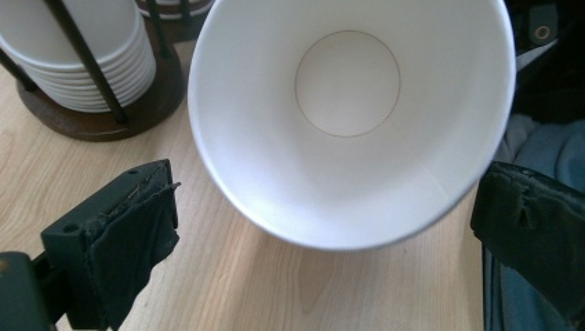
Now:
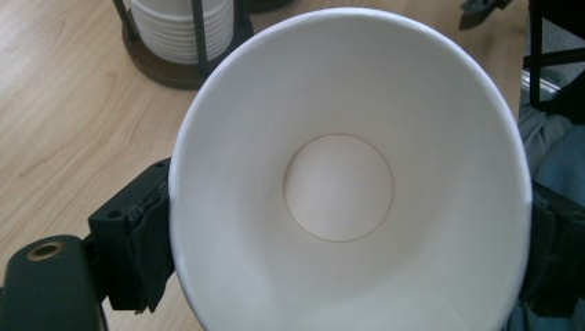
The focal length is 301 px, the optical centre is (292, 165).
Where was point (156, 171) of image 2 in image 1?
on the gripper
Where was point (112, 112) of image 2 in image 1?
[11, 181]
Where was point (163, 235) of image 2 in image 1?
on the gripper
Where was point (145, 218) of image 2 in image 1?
on the gripper
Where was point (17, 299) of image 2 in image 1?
on the gripper
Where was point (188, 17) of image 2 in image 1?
[83, 63]
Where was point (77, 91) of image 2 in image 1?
out of view
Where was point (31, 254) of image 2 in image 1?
on the gripper
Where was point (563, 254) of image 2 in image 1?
on the gripper
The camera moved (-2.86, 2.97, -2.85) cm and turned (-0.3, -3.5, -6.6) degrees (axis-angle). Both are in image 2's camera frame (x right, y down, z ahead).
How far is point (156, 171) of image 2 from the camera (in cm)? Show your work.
Same point in image 1: it moves with the camera, so can't triangulate
Estimated depth ≈ 8.1 cm
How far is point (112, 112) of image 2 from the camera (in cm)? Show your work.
Same point in image 1: (11, 181)
Lens distortion: small
Without the rotation = (11, 181) rotated by (0.3, 3.5, 6.6) degrees = (44, 149)
Shift in x = 44 − 112 = -68 px
Pixels from centre = 44 − 292 = -248 px
Depth = (focal length × move right − pixels from centre × move ahead) ÷ shift = (301 × (-2.86) − (-248) × (-2.85)) ÷ (-68) = (-860.86 − 706.8) ÷ (-68) = -1567.66 ÷ (-68) = 23.1 cm
